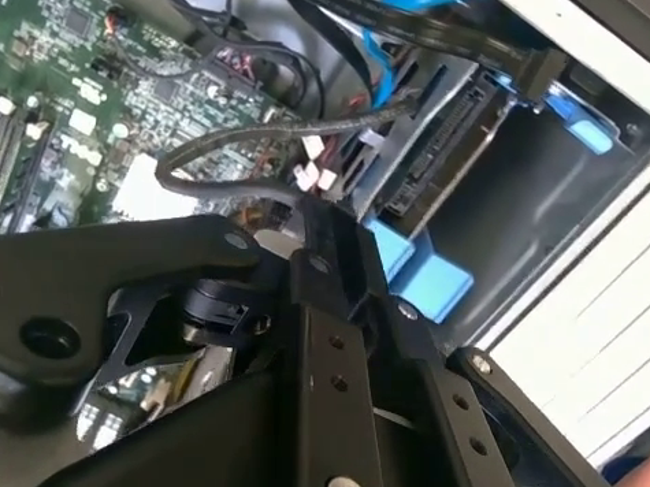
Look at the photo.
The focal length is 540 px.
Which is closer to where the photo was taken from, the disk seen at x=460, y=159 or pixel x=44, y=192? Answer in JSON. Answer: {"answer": "disk seen at x=460, y=159"}
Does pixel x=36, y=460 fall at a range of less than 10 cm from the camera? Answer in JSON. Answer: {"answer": true}
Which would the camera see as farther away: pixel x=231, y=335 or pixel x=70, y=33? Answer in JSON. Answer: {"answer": "pixel x=70, y=33"}
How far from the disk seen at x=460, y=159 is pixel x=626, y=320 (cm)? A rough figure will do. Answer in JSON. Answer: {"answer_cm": 29}
